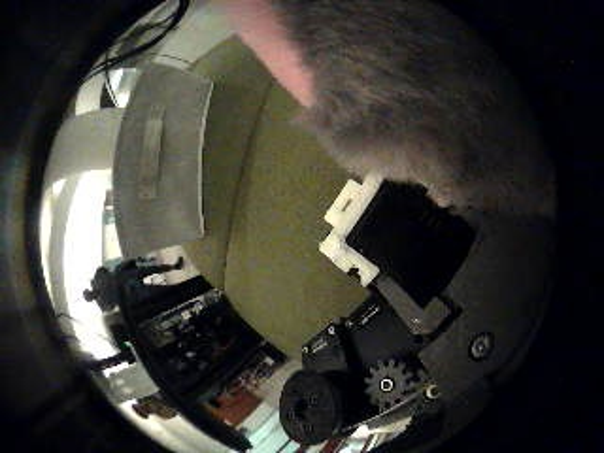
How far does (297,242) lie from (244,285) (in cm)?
14.9

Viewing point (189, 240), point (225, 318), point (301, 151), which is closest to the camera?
point (301, 151)

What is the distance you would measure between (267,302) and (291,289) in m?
0.068

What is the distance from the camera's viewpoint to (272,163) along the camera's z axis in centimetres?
16.0

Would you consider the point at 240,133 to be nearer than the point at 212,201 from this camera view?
Yes

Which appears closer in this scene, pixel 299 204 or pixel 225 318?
pixel 299 204

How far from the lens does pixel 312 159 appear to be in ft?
0.452

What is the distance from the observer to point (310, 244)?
0.153m

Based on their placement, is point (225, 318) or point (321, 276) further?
point (225, 318)

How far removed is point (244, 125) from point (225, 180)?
8.9cm

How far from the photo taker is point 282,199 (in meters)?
0.161

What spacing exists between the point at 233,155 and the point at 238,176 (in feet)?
0.119

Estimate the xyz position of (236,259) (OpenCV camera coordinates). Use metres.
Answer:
(-0.105, 0.063, 0.225)

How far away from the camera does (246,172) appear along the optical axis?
0.182 meters

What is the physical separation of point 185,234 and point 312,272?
0.237 m

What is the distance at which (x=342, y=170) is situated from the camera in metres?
0.126

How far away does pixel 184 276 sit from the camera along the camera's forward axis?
1.766 m

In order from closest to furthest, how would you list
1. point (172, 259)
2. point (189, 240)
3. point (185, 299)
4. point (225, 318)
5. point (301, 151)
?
point (301, 151)
point (189, 240)
point (185, 299)
point (225, 318)
point (172, 259)

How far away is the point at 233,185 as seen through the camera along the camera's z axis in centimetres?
19.8

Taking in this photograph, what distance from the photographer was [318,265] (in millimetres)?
153

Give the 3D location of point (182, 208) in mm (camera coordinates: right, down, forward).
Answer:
(-207, -25, 206)

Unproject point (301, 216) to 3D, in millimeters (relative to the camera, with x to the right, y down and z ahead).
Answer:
(2, -7, 153)

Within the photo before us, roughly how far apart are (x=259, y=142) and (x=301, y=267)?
0.543 ft
